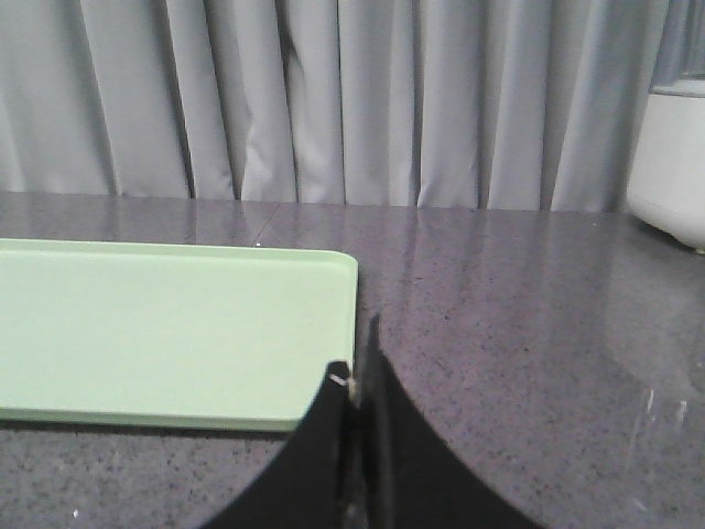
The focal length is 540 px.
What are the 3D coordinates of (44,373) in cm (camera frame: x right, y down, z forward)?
(-18.2, 7.3, 32.8)

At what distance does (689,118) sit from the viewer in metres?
0.56

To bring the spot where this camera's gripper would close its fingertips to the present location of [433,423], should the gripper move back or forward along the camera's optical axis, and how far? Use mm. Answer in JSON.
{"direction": "forward", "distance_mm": 179}

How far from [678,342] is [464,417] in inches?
7.73

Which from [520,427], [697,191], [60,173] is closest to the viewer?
[520,427]

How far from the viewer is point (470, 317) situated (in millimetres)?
424

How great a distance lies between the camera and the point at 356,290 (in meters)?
0.45

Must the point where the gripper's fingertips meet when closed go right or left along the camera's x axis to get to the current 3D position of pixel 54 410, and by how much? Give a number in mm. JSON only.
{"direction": "left", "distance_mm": 155}

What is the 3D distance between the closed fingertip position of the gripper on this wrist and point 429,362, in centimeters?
25.0

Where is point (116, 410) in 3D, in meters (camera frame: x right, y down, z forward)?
(-0.120, 0.082, 0.282)

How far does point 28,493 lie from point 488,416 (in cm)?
22.9

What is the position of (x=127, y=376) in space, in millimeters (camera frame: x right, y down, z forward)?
(-133, 75, 327)

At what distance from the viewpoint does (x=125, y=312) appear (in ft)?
1.34

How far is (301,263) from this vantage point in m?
0.52

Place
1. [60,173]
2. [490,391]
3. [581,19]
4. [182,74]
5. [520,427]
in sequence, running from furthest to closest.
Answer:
1. [60,173]
2. [182,74]
3. [581,19]
4. [490,391]
5. [520,427]

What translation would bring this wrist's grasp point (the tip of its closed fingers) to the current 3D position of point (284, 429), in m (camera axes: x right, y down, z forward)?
(-0.036, 0.059, 0.163)

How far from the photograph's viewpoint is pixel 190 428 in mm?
284

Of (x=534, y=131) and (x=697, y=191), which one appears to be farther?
(x=534, y=131)

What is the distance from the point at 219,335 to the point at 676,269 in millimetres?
449

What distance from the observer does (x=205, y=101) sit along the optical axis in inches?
28.97

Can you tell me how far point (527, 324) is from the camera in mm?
416

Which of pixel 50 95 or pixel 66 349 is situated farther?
pixel 50 95

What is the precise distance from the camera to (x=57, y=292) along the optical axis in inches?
17.29

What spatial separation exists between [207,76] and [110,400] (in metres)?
0.53

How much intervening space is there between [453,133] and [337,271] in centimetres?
31.6

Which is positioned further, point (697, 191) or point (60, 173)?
point (60, 173)

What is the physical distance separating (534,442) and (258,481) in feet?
0.81
